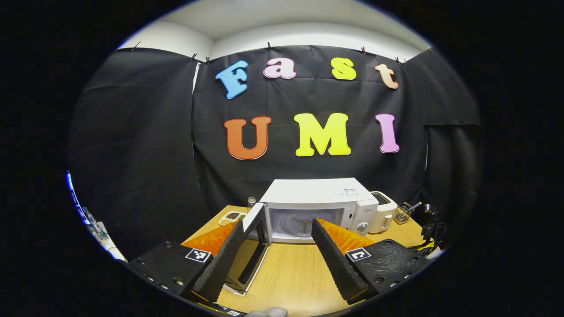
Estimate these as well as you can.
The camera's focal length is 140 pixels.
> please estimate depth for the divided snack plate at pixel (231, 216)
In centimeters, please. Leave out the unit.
69.0
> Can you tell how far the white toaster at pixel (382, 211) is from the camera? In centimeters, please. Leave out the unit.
42.5
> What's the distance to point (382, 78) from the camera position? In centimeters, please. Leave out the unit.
66.7
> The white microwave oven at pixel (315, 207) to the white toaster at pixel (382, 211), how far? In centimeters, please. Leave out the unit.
31.2
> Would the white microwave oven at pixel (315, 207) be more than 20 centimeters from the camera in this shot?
Yes
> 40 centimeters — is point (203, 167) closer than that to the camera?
No
